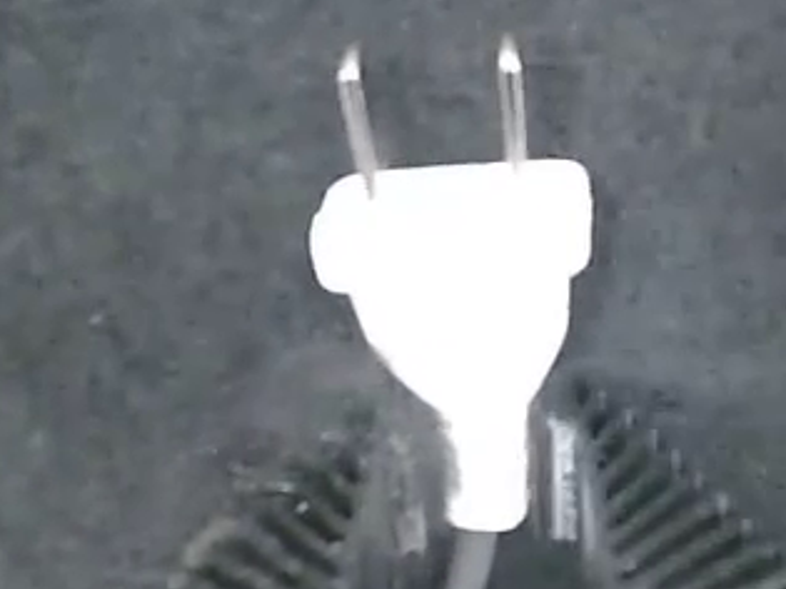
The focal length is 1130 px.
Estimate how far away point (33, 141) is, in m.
0.102
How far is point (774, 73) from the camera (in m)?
0.101
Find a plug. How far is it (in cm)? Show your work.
Location: (455, 255)
Edges: (310, 253), (571, 300)
Size in pixels = √((571 − 310)² + (300 − 253)²) = 265 px
Physical size ≈ 2.5 cm
Depth = focal length × physical size / size in pixels = 1130 × 2.5 / 265 = 10.7 cm
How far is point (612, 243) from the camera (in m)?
0.108
